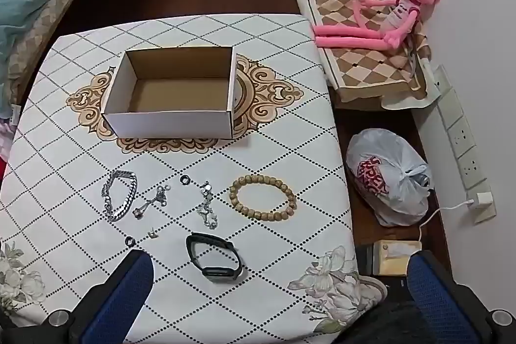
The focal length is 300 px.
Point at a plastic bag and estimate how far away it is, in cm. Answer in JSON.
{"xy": [390, 182], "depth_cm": 72.4}
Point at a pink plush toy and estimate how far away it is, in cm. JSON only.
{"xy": [386, 19], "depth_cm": 81.2}
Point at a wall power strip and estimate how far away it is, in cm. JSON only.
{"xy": [461, 131], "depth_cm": 69.4}
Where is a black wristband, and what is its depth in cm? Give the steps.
Position in the image: (215, 254)
Endpoints: (187, 253), (243, 263)
Apparent size = √((243 − 187)² + (263 − 253)²) = 57 px
Actual size ≈ 7.1 cm
Distance = focal length × actual size / apparent size = 300 × 7.1 / 57 = 37.4 cm
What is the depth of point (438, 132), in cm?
80.5
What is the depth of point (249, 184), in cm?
40.8
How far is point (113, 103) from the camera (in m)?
0.38
